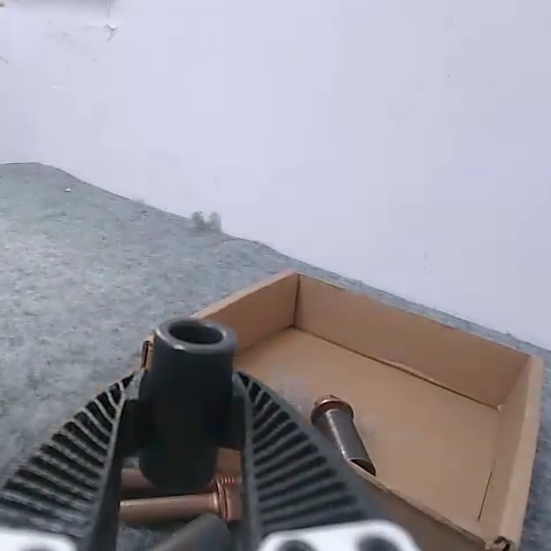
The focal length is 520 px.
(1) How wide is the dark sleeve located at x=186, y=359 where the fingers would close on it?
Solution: That'd be about 2 cm.
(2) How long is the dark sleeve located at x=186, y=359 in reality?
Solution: Roughly 4 cm at its longest.
